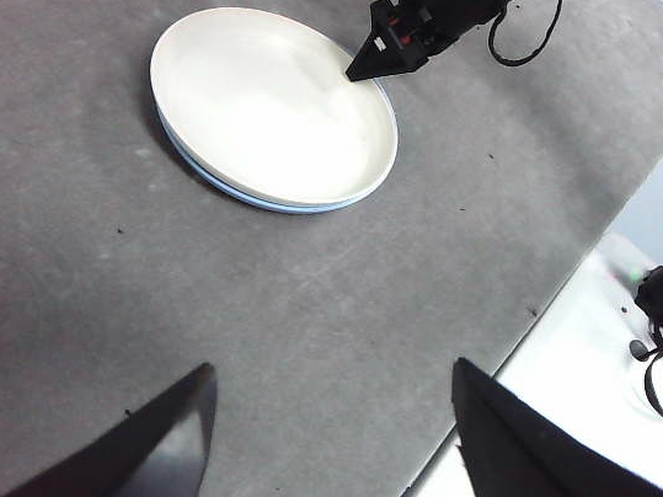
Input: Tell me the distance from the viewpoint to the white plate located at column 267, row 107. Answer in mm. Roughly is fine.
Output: 473 mm.
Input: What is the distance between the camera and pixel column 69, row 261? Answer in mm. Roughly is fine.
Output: 361 mm.
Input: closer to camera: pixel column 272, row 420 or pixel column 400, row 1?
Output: Pixel column 272, row 420.
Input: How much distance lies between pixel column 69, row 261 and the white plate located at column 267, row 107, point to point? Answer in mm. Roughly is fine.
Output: 204 mm.
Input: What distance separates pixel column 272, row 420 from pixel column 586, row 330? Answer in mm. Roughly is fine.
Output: 285 mm.
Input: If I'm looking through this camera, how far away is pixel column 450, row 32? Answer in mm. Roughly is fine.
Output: 459 mm.
